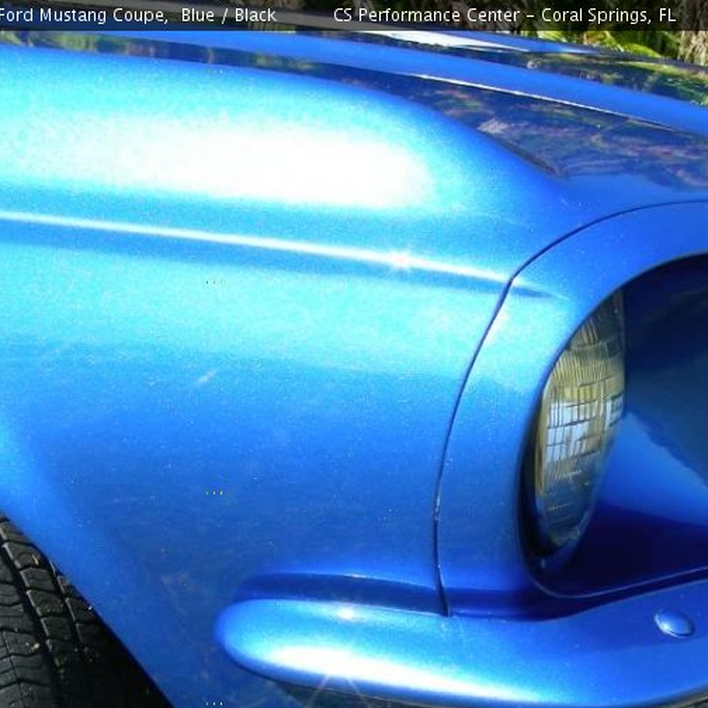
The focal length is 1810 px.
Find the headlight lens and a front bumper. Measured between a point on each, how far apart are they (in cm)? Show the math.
Headlight lens: at (578, 426), depth ≈ 121.6 cm
Front bumper: at (651, 630), depth ≈ 121.8 cm
Offset in the image plane ≈ 14.5 cm
Depth offset = 121.8 - 121.6 = 0.2 cm
Distance = √(offset in the image plane² + depth offset²) = √(14.5² + 0.2²) = 14.5 cm
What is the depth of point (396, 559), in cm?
118.7
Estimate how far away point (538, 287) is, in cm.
115.3
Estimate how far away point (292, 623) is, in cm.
120.0
